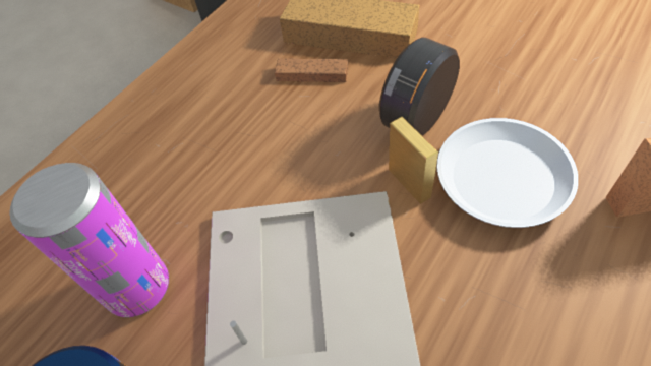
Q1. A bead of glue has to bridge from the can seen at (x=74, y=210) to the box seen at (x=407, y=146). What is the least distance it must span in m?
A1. 0.21m.

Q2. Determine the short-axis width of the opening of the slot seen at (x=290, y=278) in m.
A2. 0.05m.

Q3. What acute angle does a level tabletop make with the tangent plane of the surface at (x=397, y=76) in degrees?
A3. 40 deg.

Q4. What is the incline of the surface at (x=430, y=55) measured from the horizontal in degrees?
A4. 1 deg.

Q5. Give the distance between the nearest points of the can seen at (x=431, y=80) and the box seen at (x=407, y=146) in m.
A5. 0.01m.

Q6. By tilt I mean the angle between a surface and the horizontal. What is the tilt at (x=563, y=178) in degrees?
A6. 47 deg.

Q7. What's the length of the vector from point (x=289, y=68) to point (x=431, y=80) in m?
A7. 0.17m.

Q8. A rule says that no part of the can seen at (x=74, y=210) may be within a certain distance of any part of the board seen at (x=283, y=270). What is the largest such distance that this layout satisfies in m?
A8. 0.03m.

